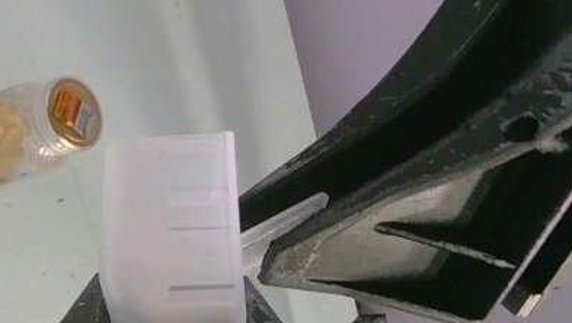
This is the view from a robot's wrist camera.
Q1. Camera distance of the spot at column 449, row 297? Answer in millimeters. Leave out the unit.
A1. 204

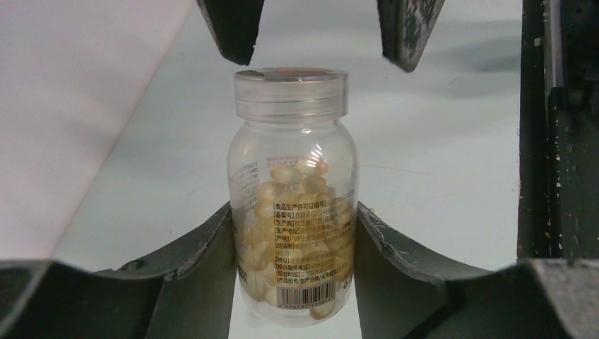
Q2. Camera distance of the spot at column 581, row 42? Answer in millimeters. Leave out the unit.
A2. 378

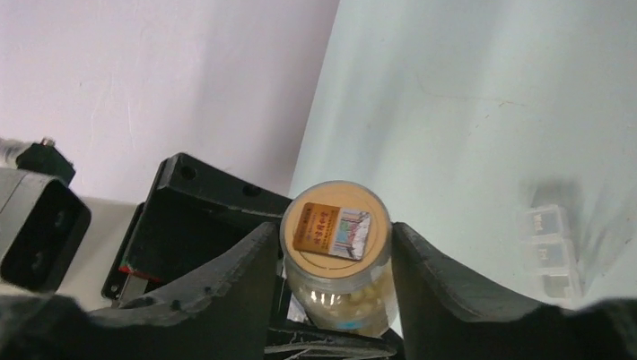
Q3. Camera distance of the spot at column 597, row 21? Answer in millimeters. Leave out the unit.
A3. 336

